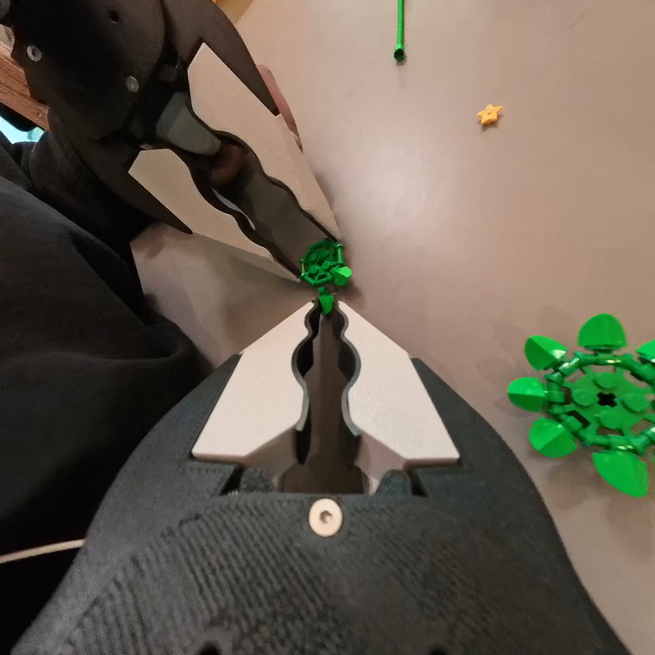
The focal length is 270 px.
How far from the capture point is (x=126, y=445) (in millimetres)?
122

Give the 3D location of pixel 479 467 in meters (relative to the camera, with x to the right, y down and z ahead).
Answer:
(0.034, 0.031, 0.062)

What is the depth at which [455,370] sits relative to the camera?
0.395 ft

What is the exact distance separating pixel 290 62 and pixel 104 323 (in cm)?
25.1

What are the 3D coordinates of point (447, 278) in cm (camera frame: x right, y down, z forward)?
(5.7, -2.3, 13.1)

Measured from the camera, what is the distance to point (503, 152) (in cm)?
13.1

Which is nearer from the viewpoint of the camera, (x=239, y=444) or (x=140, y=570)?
(x=140, y=570)

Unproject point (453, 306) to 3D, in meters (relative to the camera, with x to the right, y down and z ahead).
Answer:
(0.058, -0.010, 0.126)

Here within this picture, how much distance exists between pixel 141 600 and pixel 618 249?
16.5 centimetres

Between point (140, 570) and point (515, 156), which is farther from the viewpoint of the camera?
point (515, 156)

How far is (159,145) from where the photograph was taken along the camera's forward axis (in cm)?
14.7

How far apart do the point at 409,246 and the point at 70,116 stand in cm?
17.3

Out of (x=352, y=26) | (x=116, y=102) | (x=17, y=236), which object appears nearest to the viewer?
(x=116, y=102)

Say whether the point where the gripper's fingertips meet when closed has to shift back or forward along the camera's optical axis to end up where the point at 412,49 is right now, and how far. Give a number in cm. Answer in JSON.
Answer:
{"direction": "forward", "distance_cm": 1.9}

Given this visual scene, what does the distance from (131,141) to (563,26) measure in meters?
0.217

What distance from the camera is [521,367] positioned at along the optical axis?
109 mm

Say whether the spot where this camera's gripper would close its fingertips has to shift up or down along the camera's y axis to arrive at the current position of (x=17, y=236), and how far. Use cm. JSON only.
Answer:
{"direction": "up", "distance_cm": 3.7}

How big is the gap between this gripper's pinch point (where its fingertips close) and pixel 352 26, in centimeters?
21.5

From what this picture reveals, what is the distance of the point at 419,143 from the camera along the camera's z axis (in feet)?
0.507

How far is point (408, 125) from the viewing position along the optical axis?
161mm

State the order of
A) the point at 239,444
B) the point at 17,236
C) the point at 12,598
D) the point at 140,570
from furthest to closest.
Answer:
the point at 17,236
the point at 12,598
the point at 239,444
the point at 140,570

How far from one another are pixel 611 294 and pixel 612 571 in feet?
0.299

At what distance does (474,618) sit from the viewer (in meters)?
0.039

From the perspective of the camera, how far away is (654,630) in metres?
0.080

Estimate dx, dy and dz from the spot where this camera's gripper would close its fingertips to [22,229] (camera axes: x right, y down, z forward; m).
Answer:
(-0.177, -0.042, 0.006)

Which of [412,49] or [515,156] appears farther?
[412,49]

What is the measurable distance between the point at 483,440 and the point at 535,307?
0.073 metres
